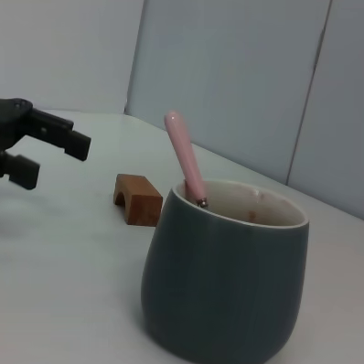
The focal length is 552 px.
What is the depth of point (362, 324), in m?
0.387
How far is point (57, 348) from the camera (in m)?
0.300
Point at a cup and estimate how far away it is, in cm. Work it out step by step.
Location: (225, 284)
Opposite edges: (146, 259), (301, 289)
Apparent size = √((301 − 146)² + (289 − 259)²) = 158 px
Real size ≈ 8.5 cm
Distance = focal length × real size ÷ apparent size = 552 × 8.5 ÷ 158 = 29.7 cm
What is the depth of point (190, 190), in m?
0.336
